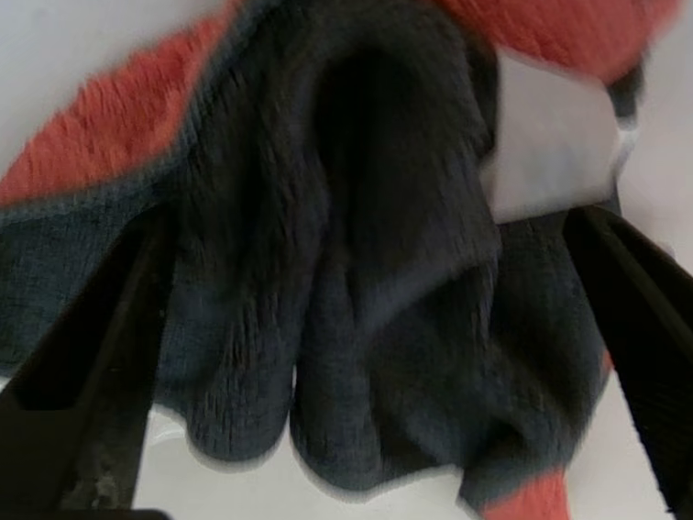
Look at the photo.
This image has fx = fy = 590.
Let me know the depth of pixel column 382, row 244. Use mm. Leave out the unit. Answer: 114
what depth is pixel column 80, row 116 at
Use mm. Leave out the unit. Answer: 119
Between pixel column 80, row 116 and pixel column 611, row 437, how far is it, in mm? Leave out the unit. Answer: 170
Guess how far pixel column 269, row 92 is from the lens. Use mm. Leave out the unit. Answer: 97
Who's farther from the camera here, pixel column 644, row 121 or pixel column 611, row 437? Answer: pixel column 611, row 437
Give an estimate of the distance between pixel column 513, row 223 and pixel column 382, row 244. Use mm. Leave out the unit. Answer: 31
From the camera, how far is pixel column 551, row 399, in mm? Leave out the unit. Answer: 140
